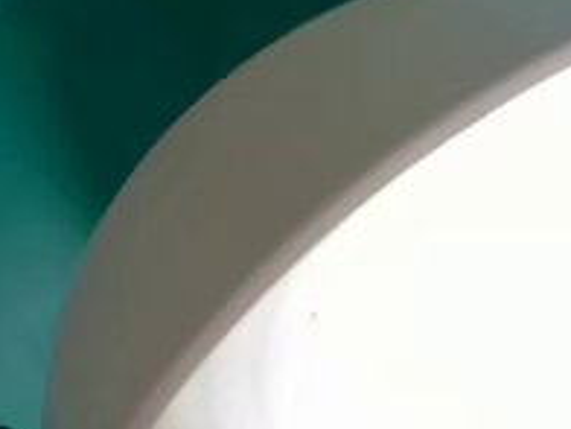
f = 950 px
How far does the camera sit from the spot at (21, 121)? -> 136 mm
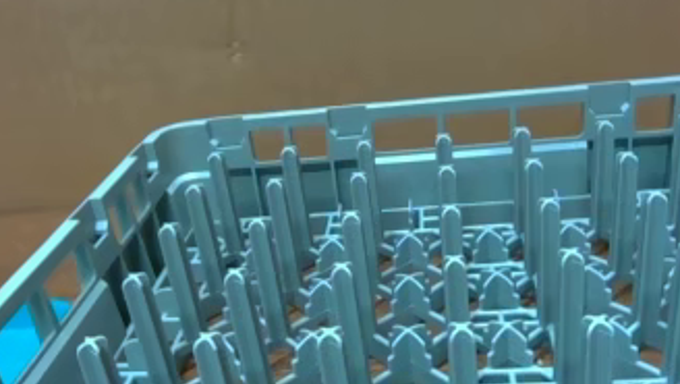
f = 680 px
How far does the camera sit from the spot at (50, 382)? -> 332 mm
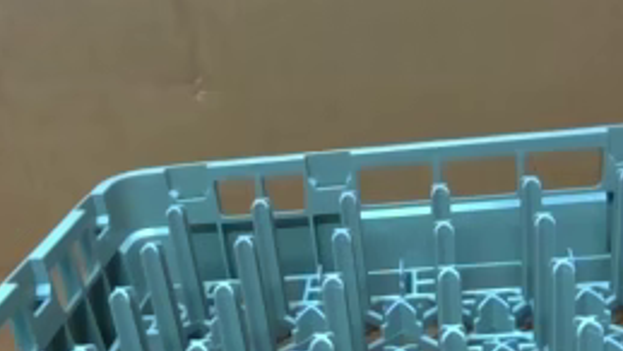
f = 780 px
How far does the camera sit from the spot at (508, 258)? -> 491 mm
